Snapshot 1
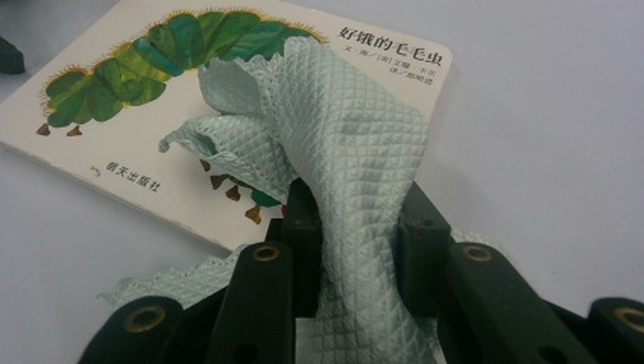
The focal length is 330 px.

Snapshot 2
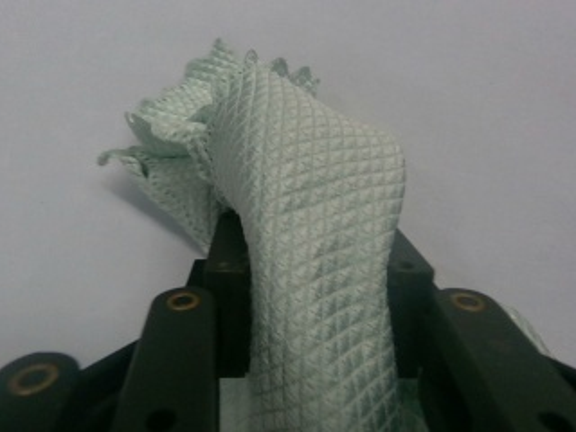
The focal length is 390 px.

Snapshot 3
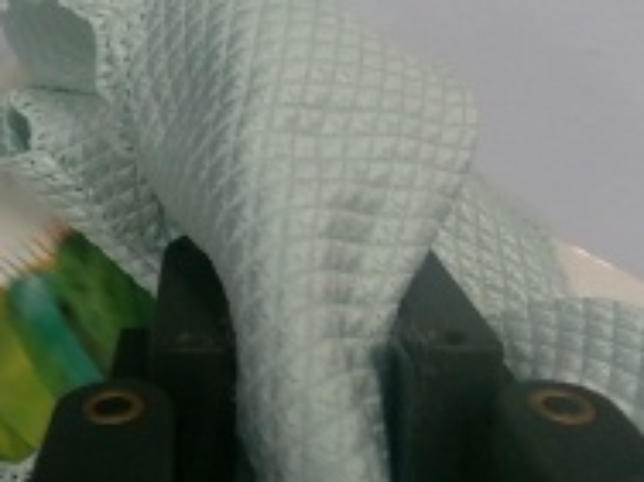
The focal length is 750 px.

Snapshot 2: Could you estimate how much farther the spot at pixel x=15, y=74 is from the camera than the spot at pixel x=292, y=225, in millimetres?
About 64 mm
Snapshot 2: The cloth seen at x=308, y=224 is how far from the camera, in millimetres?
About 73 mm
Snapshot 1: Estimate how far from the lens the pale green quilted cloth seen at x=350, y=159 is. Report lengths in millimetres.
About 81 mm
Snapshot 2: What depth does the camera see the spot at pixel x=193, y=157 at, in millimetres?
About 101 mm
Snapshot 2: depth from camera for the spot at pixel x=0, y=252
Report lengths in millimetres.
About 113 mm
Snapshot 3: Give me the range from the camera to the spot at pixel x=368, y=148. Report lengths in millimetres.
About 88 mm
